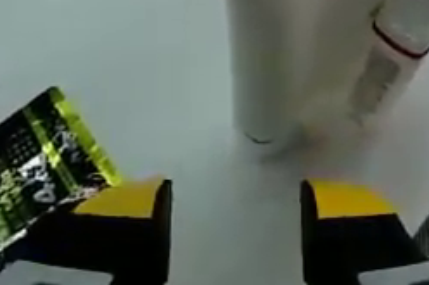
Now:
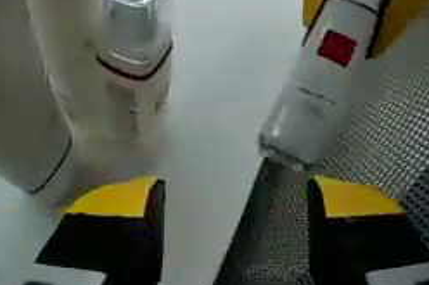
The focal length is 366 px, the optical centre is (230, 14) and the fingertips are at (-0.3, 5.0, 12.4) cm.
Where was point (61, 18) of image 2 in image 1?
out of view
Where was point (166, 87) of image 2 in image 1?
[414, 74]
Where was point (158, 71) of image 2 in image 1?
[426, 54]
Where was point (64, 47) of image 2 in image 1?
[348, 11]
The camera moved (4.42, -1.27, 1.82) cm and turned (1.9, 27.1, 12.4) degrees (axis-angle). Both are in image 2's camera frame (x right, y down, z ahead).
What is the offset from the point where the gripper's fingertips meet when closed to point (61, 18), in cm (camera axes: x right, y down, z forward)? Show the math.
In image 1: out of view, so can't triangulate
Depth: about 13.1 cm
Right of the camera: about -6.5 cm
Down from the camera: about 0.1 cm
From the fingertips = (right, down, depth) - fingertips = (-6.5, 0.1, 13.1) - (-0.3, 5.0, 12.4) = (-6.2, -4.9, 0.7) cm
Between the fingers? no
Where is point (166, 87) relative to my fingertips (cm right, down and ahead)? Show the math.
In image 1: (414, 74)
Lens distortion: too large to triangulate
Depth: about 17.4 cm
Right of the camera = (x - centre x) * depth / focal length = (166 - 230) * 17.4 / 366 = -3.0 cm
Down from the camera = (y - centre y) * depth / focal length = (87 - 14) * 17.4 / 366 = 3.5 cm
From the fingertips = (right, down, depth) - fingertips = (-3.0, 3.5, 17.4) - (-0.3, 5.0, 12.4) = (-2.7, -1.5, 5.0) cm
Between the fingers? no
